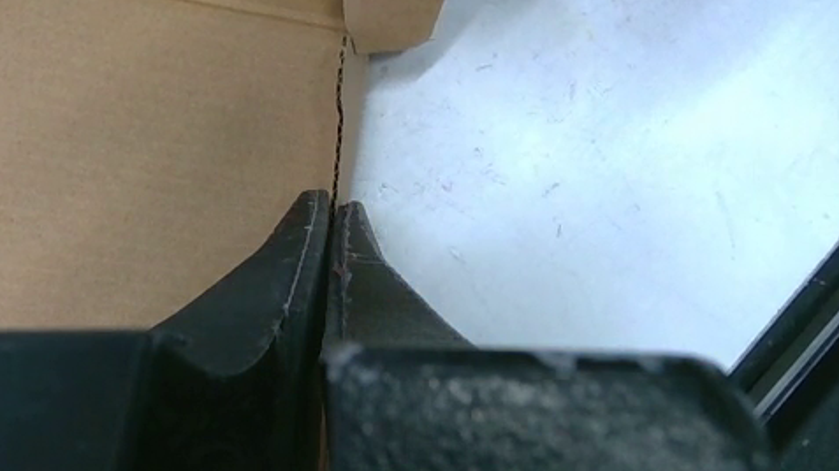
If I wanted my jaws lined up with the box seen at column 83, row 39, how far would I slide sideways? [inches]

left: 2.3 in

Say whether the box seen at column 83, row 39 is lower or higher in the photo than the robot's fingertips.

higher

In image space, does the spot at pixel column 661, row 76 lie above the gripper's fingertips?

yes

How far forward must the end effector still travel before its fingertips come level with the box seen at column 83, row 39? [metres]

0.036 m

